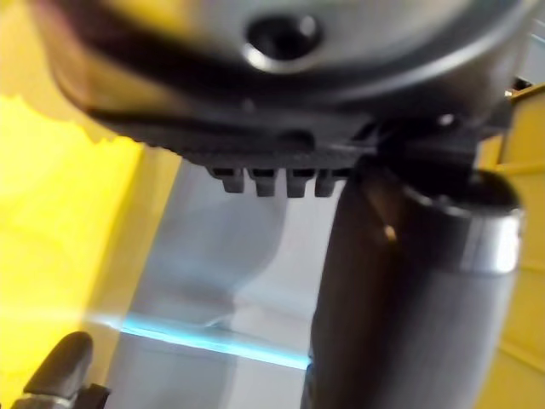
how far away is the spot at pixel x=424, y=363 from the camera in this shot 0.050 meters.
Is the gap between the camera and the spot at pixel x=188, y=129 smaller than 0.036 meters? No.
